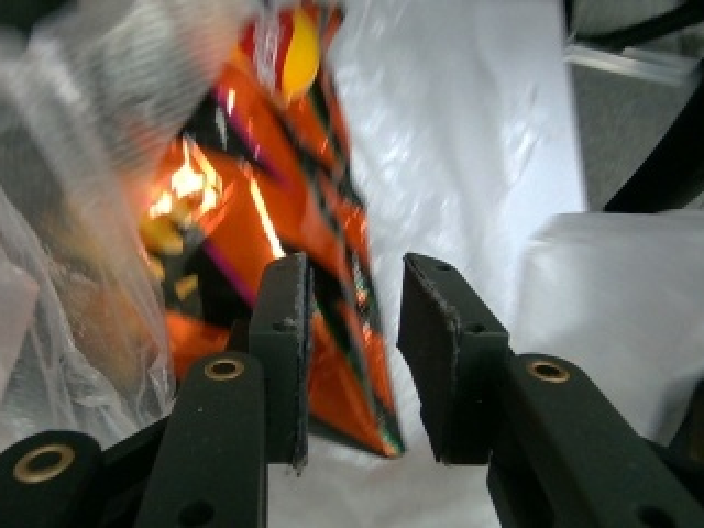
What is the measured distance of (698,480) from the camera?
65 millimetres

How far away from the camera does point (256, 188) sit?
13.2 centimetres

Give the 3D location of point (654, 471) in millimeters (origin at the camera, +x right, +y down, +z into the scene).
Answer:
(33, 23, 54)

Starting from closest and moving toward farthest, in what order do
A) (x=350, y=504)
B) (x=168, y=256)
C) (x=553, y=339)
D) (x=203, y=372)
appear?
(x=203, y=372) → (x=168, y=256) → (x=350, y=504) → (x=553, y=339)

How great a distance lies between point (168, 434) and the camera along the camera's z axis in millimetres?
55

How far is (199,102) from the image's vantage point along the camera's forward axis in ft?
0.426

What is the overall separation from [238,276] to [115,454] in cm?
6.1

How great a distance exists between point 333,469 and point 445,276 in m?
0.102

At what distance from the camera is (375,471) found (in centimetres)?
16.7

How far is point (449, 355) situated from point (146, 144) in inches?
3.94

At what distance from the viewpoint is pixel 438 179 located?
21.6cm

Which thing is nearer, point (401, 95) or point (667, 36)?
point (401, 95)

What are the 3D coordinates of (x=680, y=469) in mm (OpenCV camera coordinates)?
(43, 27, 66)

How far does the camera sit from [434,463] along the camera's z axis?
17.2 centimetres

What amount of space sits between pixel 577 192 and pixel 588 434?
19.4 cm

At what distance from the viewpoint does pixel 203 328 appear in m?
0.113

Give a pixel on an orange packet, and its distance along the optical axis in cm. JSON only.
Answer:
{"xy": [289, 221], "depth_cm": 13.5}
